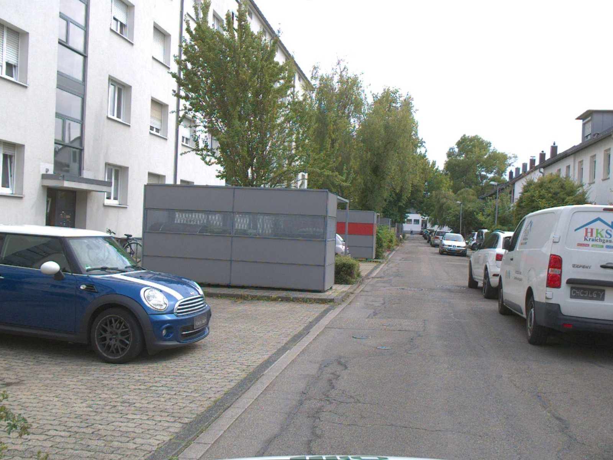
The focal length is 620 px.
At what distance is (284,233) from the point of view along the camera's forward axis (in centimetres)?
1444

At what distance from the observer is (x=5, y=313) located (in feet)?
23.9

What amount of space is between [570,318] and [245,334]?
14.5 ft

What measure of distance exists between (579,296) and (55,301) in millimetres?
6401

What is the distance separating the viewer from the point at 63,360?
7.03 metres

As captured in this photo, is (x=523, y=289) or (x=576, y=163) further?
(x=576, y=163)

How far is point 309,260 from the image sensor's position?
1432 centimetres

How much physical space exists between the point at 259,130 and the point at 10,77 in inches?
276

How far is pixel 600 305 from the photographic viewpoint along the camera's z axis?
25.5 ft

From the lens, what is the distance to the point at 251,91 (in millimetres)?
18491

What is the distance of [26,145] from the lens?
649 inches

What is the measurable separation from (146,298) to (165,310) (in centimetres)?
26

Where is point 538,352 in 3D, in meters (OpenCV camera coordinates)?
(3.06, 1.53, 8.17)

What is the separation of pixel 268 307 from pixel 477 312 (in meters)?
4.00

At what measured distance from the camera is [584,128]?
3897 centimetres

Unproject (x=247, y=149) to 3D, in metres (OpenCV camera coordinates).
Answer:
(-1.82, -2.37, 19.05)

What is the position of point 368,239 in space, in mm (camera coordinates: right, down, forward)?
(3019, 445, 30123)

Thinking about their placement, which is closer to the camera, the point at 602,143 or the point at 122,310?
the point at 122,310

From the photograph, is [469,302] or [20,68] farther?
[20,68]

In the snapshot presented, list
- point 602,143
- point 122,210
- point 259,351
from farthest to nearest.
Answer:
point 602,143, point 122,210, point 259,351

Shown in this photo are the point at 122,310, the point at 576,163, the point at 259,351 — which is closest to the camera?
the point at 122,310

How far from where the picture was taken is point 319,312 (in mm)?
11250

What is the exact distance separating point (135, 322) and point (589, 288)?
18.3 feet
